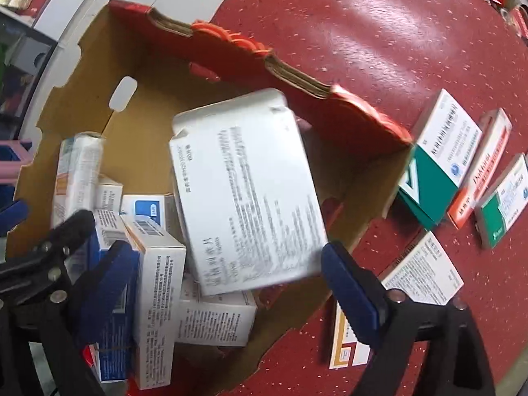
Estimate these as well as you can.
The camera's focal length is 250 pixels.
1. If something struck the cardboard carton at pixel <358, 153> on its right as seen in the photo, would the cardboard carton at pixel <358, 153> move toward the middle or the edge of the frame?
The middle.
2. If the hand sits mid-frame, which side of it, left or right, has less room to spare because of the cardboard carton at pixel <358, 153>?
Right.
